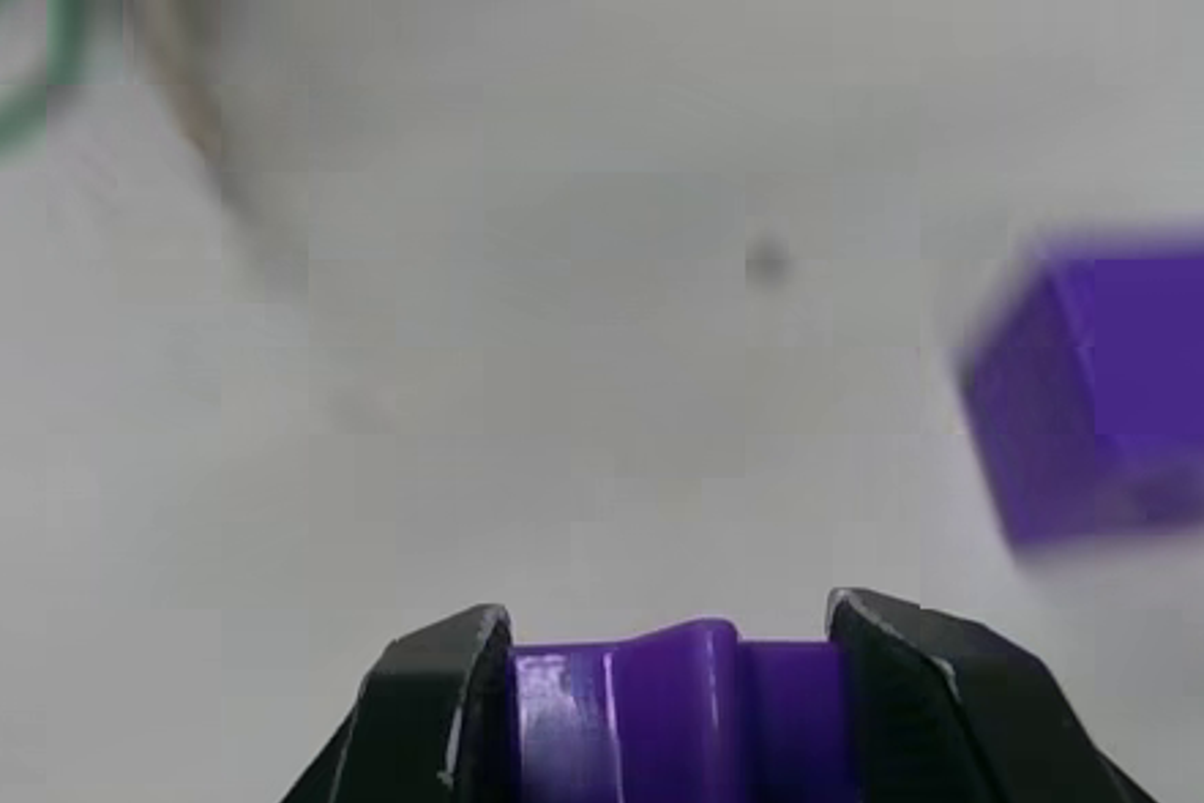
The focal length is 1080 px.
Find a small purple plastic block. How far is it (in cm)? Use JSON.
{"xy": [1145, 394], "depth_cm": 11.5}
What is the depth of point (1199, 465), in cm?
11.6
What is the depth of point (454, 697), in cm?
7.4
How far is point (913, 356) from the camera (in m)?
0.150
